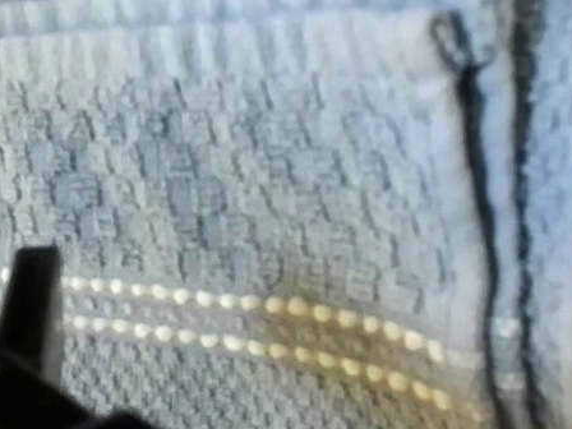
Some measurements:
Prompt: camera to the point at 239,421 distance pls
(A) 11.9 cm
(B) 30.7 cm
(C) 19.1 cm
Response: (C)

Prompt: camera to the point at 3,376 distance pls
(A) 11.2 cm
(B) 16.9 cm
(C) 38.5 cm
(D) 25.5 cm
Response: (A)

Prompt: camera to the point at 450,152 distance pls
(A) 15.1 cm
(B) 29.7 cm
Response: (A)

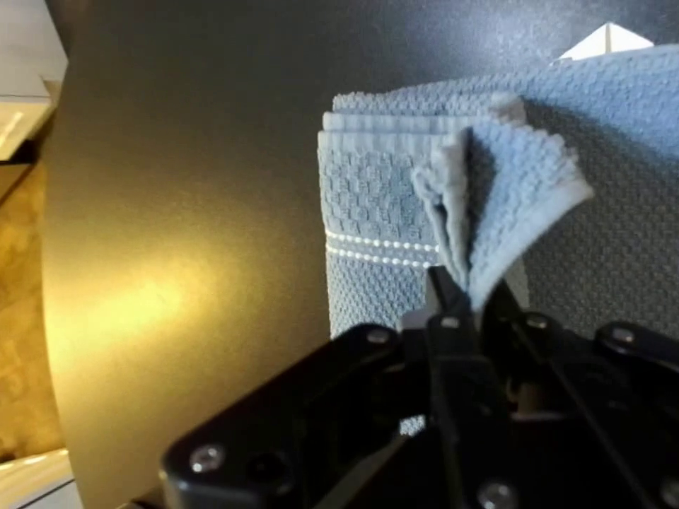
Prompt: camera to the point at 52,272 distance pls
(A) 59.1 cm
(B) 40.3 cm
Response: (A)

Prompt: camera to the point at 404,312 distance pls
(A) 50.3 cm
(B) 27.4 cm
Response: (B)

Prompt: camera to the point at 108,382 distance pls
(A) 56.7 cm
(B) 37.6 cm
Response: (A)

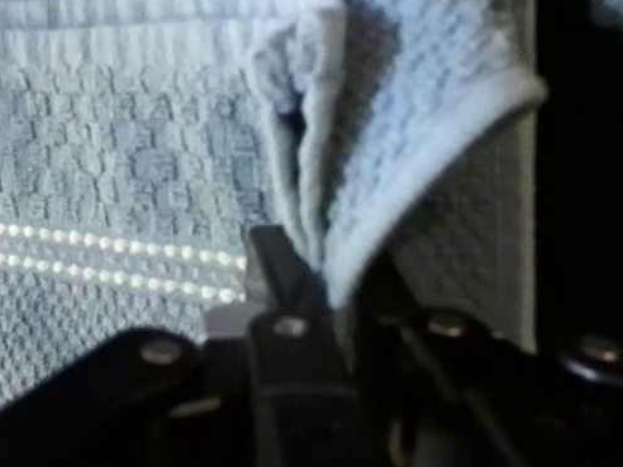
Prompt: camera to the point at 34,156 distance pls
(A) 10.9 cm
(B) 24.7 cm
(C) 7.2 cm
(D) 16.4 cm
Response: (B)

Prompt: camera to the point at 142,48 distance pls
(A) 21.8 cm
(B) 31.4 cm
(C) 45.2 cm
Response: (A)

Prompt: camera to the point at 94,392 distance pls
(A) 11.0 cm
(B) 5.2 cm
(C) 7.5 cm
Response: (A)

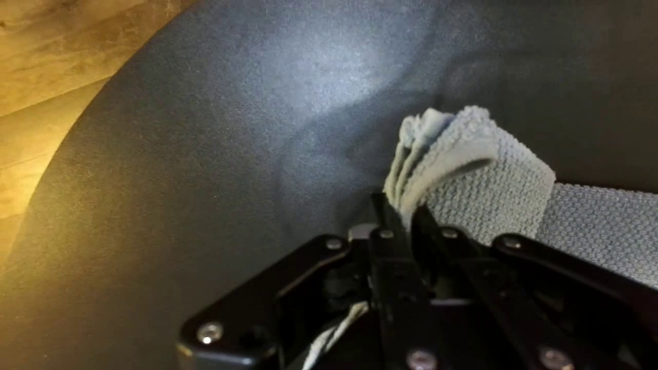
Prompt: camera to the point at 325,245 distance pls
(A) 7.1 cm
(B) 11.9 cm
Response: (B)

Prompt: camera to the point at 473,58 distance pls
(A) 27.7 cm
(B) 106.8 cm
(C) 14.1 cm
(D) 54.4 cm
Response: (A)

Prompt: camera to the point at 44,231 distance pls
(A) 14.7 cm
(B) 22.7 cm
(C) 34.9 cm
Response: (C)

